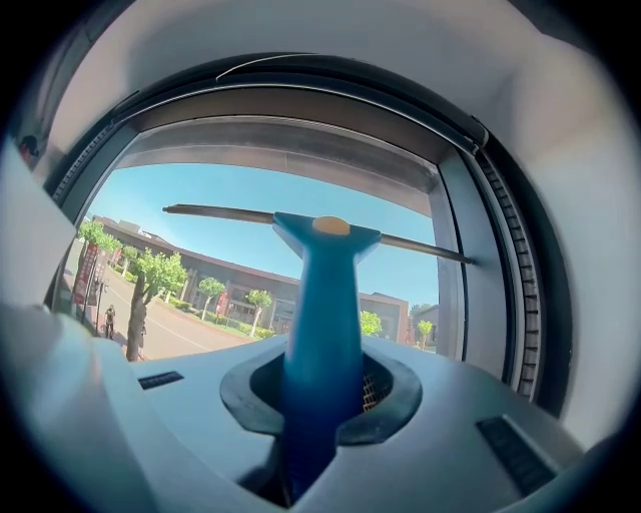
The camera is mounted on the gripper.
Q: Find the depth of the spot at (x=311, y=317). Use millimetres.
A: 70 millimeters
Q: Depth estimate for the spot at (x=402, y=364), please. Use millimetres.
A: 58 millimeters
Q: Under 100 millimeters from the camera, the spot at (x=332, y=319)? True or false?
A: true
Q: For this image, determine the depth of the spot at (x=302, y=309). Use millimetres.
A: 74 millimeters
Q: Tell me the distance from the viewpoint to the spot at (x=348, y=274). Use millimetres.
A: 86 millimeters
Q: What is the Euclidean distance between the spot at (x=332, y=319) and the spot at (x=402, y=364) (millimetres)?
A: 41 millimeters
